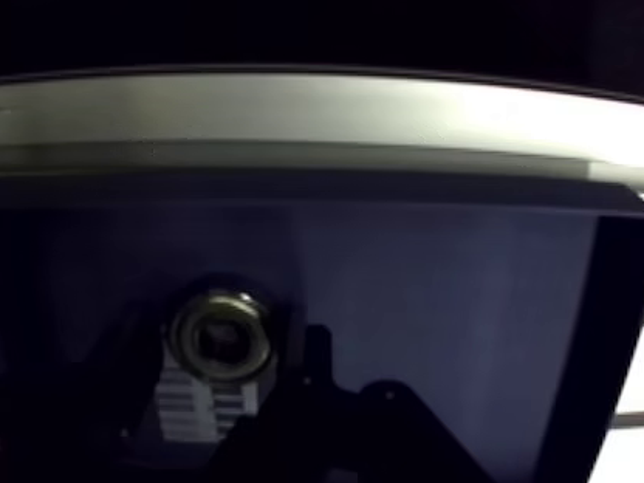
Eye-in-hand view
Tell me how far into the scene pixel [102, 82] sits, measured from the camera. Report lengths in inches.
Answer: 6.3 in
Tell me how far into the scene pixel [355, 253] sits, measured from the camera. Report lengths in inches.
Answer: 6.9 in
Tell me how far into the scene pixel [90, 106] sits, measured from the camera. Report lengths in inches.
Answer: 6.4 in
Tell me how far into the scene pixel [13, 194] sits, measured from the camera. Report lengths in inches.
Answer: 5.8 in
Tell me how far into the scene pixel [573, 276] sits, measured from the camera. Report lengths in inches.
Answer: 7.0 in
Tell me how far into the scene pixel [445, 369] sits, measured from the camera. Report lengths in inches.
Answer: 7.5 in
